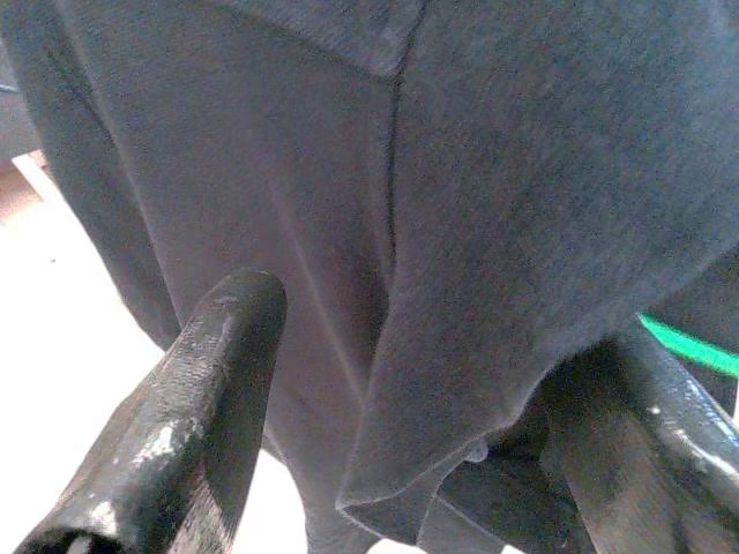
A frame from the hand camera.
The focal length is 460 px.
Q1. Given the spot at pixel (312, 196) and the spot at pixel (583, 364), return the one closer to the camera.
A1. spot at pixel (583, 364)

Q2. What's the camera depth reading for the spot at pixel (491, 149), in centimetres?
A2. 6.6

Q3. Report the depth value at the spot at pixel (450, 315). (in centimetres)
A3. 7.2

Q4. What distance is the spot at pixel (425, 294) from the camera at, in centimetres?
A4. 7.4

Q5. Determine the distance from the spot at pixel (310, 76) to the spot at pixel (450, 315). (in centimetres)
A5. 5.3

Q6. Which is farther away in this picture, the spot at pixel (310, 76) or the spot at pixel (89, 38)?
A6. spot at pixel (89, 38)

